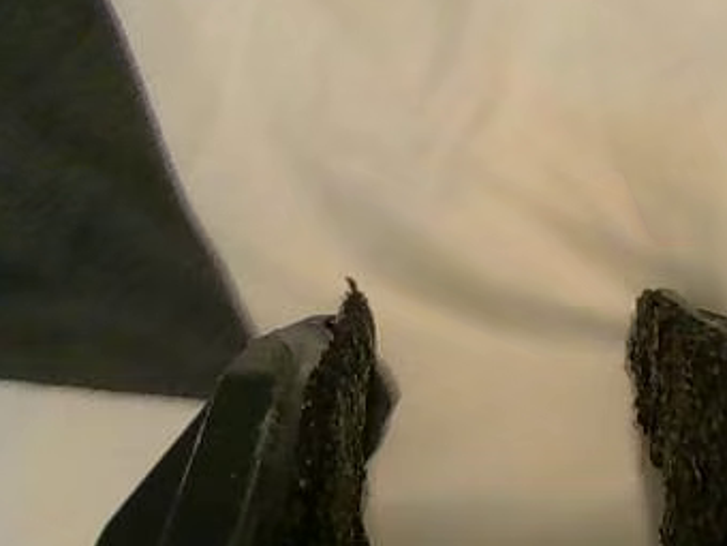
[request] Which sits closer to the camera, the point at x=550, y=114 or the point at x=512, y=461, in this frame?
[reply] the point at x=512, y=461
[request] Estimate the real-world distance between the point at x=666, y=283 and the point at x=163, y=1.
[reply] approximately 9.1cm
[request] The point at x=512, y=461 to the point at x=629, y=339, how far?
[reply] approximately 2.2cm
[request] The point at x=163, y=1 or the point at x=629, y=339, farther from camera?
[reply] the point at x=163, y=1
[request] Is distance camera to the point at x=666, y=283 smaller than 20cm?
[reply] yes
